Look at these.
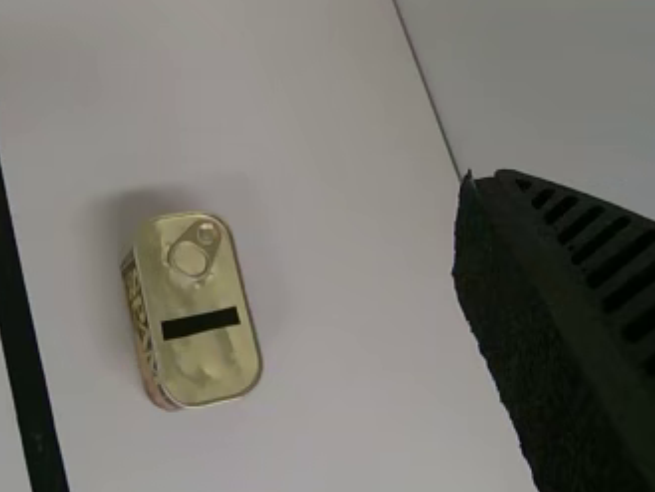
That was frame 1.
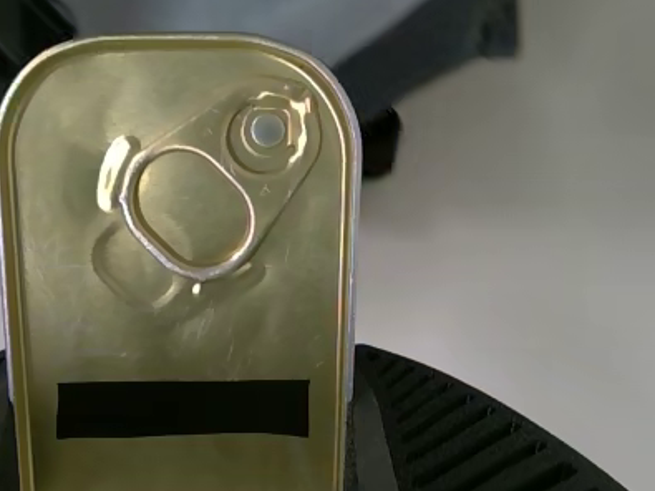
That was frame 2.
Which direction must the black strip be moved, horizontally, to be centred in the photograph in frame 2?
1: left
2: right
2
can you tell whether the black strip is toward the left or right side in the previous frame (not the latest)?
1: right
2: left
2
